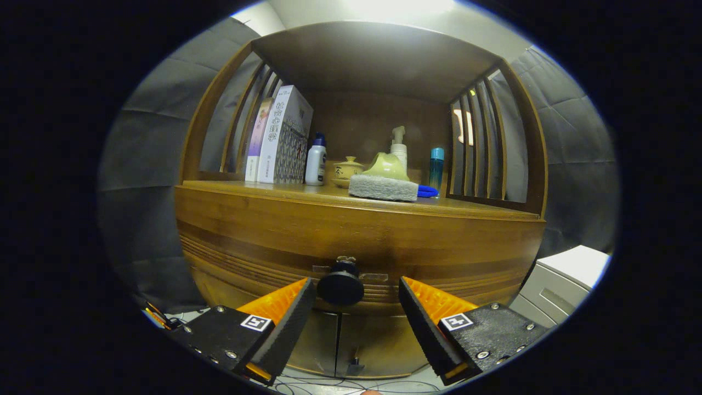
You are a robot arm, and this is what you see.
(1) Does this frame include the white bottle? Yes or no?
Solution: yes
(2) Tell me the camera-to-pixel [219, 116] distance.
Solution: 586 millimeters
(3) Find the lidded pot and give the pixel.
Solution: [349, 168]
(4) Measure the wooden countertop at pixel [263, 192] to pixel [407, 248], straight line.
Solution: 149 millimeters
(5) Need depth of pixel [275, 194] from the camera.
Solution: 158 millimeters
